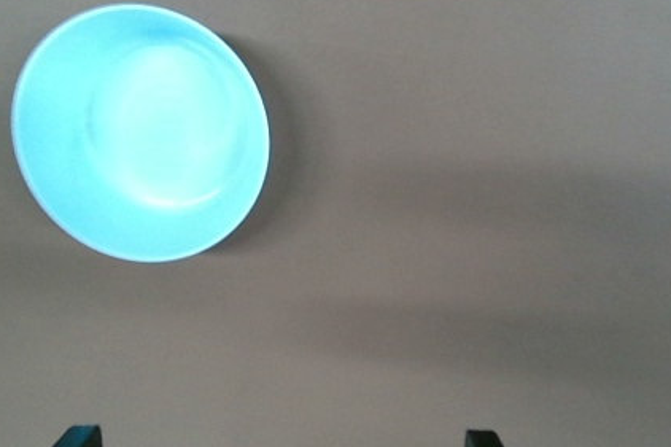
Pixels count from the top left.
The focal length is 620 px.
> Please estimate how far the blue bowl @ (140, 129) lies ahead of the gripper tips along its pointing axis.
Something like 171 millimetres.
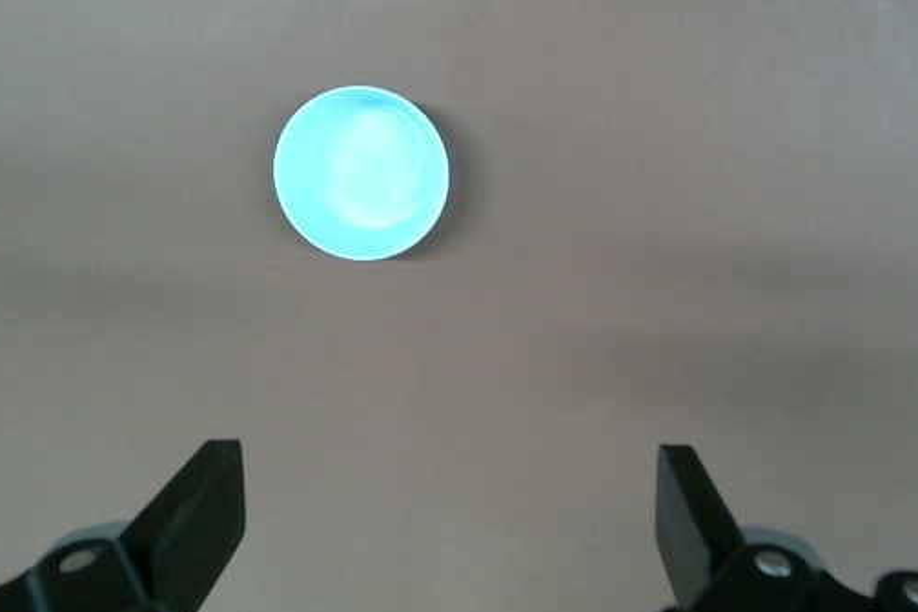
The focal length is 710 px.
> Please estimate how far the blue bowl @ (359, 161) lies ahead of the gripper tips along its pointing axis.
Something like 362 millimetres.
